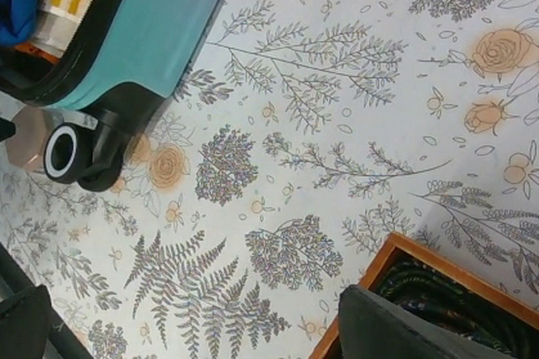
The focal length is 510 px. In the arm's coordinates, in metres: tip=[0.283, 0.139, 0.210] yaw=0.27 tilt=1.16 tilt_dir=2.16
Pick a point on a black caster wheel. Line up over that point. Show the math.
Black caster wheel: pixel (68, 149)
Going straight down, the gripper lands at: (386, 311)
Gap right in the image ≈ -0.245 m
Gap up in the image ≈ 0.142 m
Image right, in the arm's axes = (cos(yaw), sin(yaw)) = (cos(0.27), sin(0.27)) = (0.964, 0.267)
Image up, in the arm's axes = (-sin(yaw), cos(yaw)) = (-0.267, 0.964)
Move = gap right · image right + gap up · image up = -0.245 · (0.964, 0.267) + 0.142 · (-0.267, 0.964) = (-0.274, 0.071) m
Goal = tip + move = (0.283, 0.139) + (-0.274, 0.071) = (0.009, 0.210) m
Distance to move = √((-0.274)² + 0.071²) = 0.283 m
Lined up already (within 0.02 m)? 0.283 ≥ 0.02, so no
